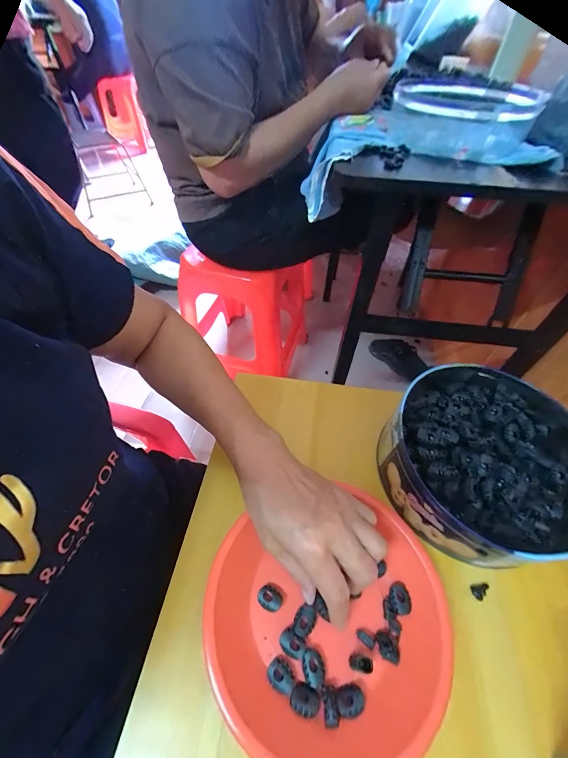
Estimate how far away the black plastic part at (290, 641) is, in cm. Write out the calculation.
Opposite edges: (280, 634), (302, 655)
Real size ≈ 2.5 cm
Size in the image = √((302 − 280)² + (655 − 634)²) = 30 px
Focal length ≈ 300 px
Depth = focal length × real size / size in the image = 300 × 2.5 / 30 = 25.0 cm
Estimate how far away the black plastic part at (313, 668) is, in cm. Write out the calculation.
Opposite edges: (309, 647), (317, 689)
Real size ≈ 3.4 cm
Size in the image = √((317 − 309)² + (689 − 647)²) = 43 px
Depth = focal length × real size / size in the image = 300 × 3.4 / 43 = 23.7 cm
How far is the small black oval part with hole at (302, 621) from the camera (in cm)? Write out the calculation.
Opposite edges: (311, 605), (298, 637)
Real size ≈ 3.0 cm
Size in the image = √((311 − 298)² + (637 − 605)²) = 35 px
Depth = focal length × real size / size in the image = 300 × 3.0 / 35 = 25.7 cm
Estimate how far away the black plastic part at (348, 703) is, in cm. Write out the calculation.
Opposite edges: (350, 683), (350, 719)
Real size ≈ 2.7 cm
Size in the image = 719 − 683 = 36 px
Depth = focal length × real size / size in the image = 300 × 2.7 / 36 = 22.5 cm
